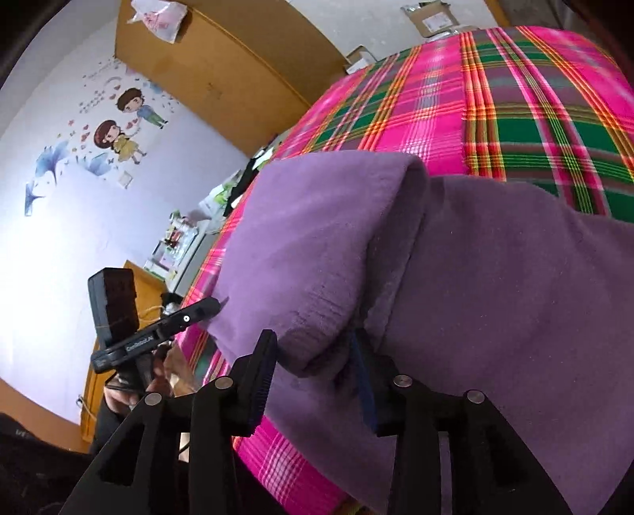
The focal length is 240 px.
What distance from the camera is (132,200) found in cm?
118.3

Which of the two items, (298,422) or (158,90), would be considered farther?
(158,90)

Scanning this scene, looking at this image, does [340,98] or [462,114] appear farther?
[340,98]

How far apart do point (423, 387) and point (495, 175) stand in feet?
0.47

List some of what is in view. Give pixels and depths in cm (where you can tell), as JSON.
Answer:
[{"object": "wooden wardrobe", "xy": [222, 67]}, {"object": "garment", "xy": [317, 246], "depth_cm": 14.5}]

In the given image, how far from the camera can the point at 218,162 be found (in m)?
1.52

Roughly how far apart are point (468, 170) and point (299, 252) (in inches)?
5.30

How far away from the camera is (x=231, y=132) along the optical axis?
1388 mm

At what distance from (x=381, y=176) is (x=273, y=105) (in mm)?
1225

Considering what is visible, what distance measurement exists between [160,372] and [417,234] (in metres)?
0.26

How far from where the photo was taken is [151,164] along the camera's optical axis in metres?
1.22

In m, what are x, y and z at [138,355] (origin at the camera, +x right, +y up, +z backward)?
(-0.172, -0.081, -0.181)

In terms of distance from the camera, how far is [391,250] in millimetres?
131

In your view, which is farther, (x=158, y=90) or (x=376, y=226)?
(x=158, y=90)

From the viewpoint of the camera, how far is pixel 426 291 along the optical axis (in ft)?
0.38

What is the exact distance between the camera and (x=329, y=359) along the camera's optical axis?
12.1 centimetres

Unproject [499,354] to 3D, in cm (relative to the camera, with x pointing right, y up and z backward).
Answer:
(7.7, -3.5, -7.8)

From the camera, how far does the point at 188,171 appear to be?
1.39 meters
